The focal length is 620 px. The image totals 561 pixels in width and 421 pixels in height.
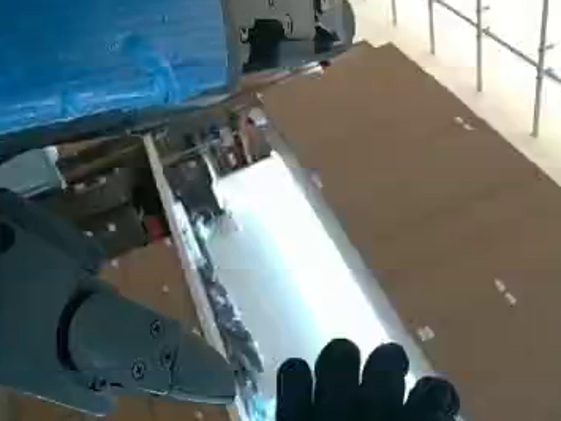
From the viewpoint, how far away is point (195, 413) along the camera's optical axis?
2.26 metres

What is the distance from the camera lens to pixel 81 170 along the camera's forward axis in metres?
3.22

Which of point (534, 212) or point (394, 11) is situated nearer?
point (534, 212)

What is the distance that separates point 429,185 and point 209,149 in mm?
1255

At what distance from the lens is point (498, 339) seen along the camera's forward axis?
83.25 inches

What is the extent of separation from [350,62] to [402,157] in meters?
0.84

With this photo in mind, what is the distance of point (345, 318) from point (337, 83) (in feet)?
4.28

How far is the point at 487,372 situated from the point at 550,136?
1.58 meters

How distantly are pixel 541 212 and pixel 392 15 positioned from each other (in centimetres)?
219.6

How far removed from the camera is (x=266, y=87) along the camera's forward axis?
3.41m

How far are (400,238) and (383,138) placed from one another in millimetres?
622

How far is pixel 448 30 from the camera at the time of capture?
3.80 meters

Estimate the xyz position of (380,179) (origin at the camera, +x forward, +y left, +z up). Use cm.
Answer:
(276.2, -43.3, 13.4)

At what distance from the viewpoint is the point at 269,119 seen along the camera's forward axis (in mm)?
3232

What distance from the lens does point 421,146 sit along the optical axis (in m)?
2.86

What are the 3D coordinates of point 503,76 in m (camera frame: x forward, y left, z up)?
(3.500, -1.224, 0.734)

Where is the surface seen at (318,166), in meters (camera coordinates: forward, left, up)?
(2.895, -0.172, 0.199)

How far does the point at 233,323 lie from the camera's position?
8.928 ft

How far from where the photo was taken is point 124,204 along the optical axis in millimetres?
3008

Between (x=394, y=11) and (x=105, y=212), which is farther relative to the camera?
(x=394, y=11)

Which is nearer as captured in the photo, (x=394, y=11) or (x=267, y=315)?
(x=267, y=315)
